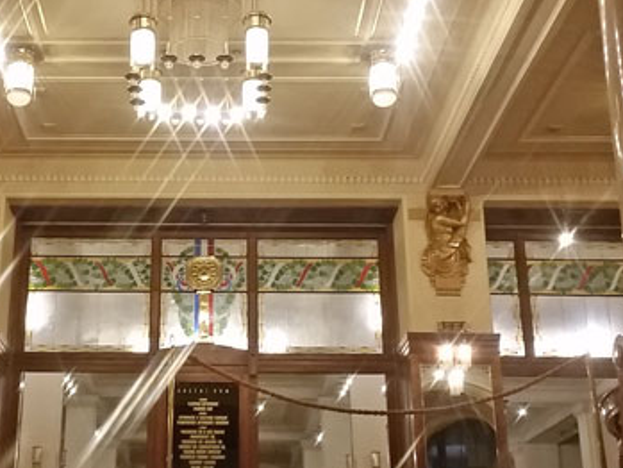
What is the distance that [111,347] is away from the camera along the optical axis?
40.5 feet

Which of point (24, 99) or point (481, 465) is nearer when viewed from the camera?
point (24, 99)

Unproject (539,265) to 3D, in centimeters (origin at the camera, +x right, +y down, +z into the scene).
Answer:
(258, 35, 1304)

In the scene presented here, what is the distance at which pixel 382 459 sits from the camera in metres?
12.5

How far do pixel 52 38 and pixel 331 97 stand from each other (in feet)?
9.63

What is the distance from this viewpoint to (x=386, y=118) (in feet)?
39.3

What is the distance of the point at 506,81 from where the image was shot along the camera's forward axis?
1007 cm

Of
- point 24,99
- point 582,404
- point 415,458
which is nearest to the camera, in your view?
point 24,99

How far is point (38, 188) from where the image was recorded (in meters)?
12.5

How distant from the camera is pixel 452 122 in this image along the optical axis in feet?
36.7

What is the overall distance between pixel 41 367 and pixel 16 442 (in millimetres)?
844

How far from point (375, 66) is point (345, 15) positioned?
894mm

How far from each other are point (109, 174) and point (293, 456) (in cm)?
462

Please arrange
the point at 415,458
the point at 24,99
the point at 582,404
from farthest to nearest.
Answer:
the point at 582,404 > the point at 415,458 > the point at 24,99

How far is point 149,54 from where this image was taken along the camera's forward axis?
26.8 feet

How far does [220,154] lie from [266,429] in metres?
4.16

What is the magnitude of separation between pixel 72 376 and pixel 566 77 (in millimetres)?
6376

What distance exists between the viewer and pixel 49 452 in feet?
41.3

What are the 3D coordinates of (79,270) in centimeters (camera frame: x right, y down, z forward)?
(-265, 42, 1265)

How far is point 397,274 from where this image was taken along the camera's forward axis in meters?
12.8

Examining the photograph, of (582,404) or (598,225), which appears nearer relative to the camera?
(598,225)

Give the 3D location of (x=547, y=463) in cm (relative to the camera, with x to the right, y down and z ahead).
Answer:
(379, 370, 1862)
